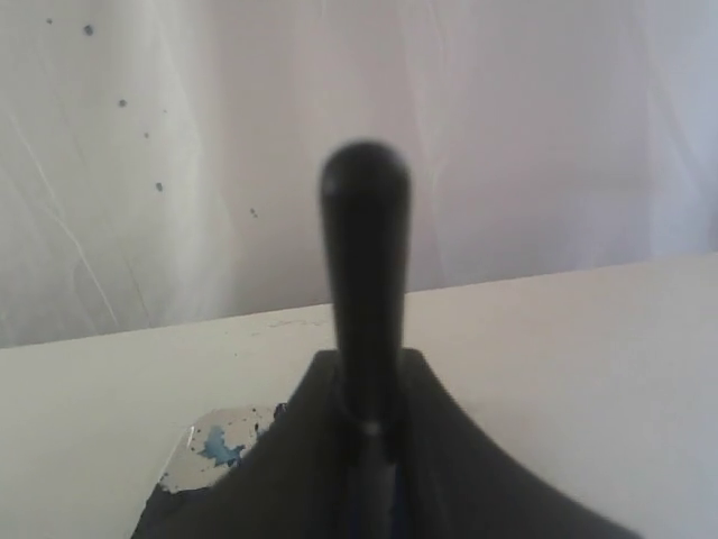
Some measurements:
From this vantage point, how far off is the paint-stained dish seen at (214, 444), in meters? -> 0.46 m.
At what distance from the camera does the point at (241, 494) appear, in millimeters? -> 69 mm.
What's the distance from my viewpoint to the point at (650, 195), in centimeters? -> 64 cm.
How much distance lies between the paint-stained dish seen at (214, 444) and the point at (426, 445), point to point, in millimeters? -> 418 mm.
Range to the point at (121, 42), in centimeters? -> 60 cm.
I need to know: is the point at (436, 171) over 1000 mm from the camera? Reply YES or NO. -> NO.
